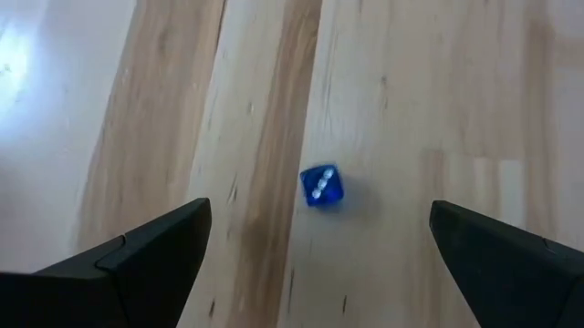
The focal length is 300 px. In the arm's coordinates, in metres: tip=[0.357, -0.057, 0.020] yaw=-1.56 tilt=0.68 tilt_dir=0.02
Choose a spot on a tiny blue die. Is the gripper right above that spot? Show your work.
Tiny blue die: pixel (321, 186)
Where the gripper would land: (319, 221)
Offset right in the picture ≈ 0.000 m
Offset up in the picture ≈ 0.010 m
Picture right, in the arm's axes = (cos(yaw), sin(yaw)) = (cos(-1.56), sin(-1.56)) = (0.011, -1.000)
Picture up, in the arm's axes = (-sin(yaw), cos(yaw)) = (1.000, 0.011)
Move = offset right * picture right + offset up * picture up = 0.000 * (0.011, -1.000) + 0.010 * (1.000, 0.011) = (0.010, 0.000) m
New position = tip + move = (0.357, -0.057) + (0.010, 0.000) = (0.367, -0.057) m
Distance to move = sqrt(0.010^2 + 0.000^2) = 0.010 m
Lined up (within 0.02 m)? 0.010 < 0.02, so yes
